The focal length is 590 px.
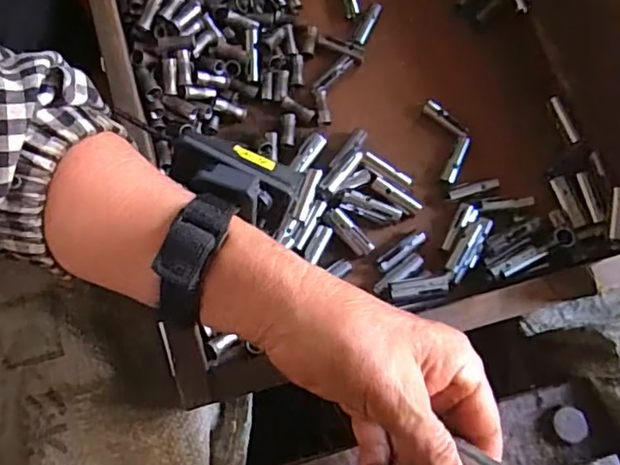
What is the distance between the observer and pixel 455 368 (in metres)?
0.278

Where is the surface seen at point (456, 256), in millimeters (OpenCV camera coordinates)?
(94, 15, 389)

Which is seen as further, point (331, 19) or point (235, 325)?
point (331, 19)

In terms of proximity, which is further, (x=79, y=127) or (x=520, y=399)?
(x=520, y=399)

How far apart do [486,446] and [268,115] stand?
253 millimetres

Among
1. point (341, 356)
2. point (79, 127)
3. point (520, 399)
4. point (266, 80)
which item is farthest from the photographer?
point (266, 80)

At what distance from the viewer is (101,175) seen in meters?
0.281

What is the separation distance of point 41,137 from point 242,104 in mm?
171

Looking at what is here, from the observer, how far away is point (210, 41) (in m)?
0.409

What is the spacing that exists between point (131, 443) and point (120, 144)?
7.01 inches

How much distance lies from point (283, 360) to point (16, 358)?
0.197m

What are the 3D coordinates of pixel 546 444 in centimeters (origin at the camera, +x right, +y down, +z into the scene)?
(13.2, 11.8, 34.7)

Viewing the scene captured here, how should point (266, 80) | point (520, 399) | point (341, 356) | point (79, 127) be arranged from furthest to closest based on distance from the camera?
1. point (266, 80)
2. point (520, 399)
3. point (79, 127)
4. point (341, 356)

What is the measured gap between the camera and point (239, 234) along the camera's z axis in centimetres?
28.0

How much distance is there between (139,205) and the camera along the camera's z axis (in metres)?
0.281

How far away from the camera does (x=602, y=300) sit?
0.424m

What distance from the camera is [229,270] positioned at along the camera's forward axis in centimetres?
27.5

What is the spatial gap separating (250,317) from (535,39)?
325mm

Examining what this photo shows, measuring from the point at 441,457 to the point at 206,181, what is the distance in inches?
6.63

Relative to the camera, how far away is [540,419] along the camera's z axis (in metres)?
0.353

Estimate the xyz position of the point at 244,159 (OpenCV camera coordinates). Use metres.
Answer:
(-0.036, -0.041, 0.320)

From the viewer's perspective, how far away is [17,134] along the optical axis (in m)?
0.264
